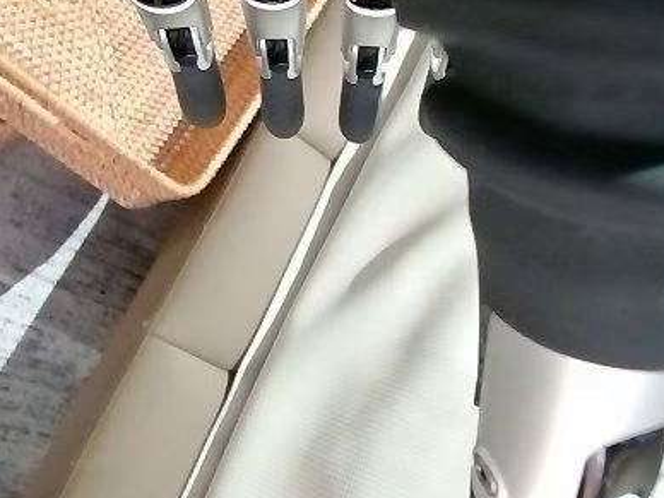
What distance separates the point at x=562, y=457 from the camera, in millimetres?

Looks like 72 millimetres.

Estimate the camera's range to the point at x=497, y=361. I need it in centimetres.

The camera is 7.4 centimetres from the point at x=497, y=361.

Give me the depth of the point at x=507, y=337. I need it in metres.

Maybe 0.070 metres.

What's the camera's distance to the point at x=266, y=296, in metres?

I'd estimate 0.449 metres.

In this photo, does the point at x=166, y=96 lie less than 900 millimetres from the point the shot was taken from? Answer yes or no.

yes

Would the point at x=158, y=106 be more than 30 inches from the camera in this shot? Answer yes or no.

no

